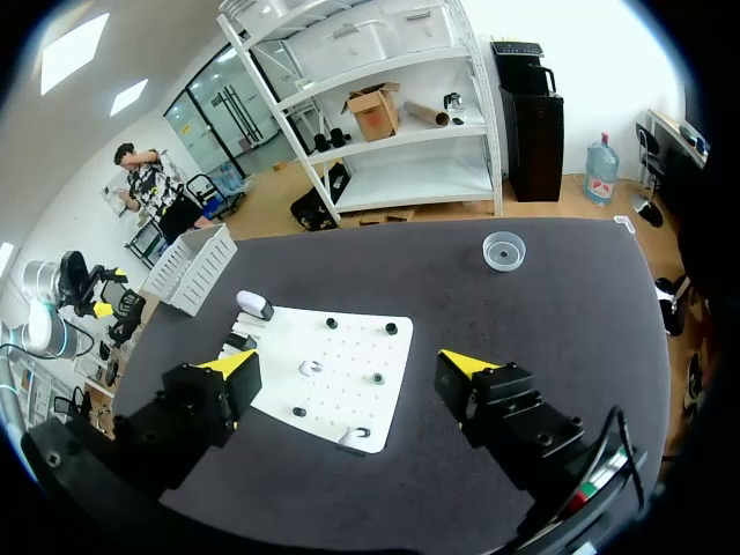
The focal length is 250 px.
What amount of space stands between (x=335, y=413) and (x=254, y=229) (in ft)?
8.06

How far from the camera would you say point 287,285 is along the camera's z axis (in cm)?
41.3

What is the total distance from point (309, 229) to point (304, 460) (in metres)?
1.81

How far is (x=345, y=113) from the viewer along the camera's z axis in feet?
4.97

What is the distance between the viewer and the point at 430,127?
42.63 inches

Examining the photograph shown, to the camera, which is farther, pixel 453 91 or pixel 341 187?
pixel 341 187

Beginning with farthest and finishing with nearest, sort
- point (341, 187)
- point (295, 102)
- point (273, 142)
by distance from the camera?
point (273, 142) → point (341, 187) → point (295, 102)

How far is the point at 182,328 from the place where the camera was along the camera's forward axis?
45.9 cm

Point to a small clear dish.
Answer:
(505, 248)

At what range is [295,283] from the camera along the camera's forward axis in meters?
0.41

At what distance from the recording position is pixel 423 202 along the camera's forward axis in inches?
57.50

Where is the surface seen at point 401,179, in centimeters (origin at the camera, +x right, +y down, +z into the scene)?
(32.9, -65.0, 165.8)

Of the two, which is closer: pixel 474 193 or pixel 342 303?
pixel 342 303

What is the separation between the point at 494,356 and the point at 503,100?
157.9cm

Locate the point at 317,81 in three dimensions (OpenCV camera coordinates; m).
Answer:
(-0.238, -1.163, 1.165)

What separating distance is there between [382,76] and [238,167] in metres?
3.23

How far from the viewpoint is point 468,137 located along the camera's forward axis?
1.46m

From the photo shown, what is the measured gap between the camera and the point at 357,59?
1.09m
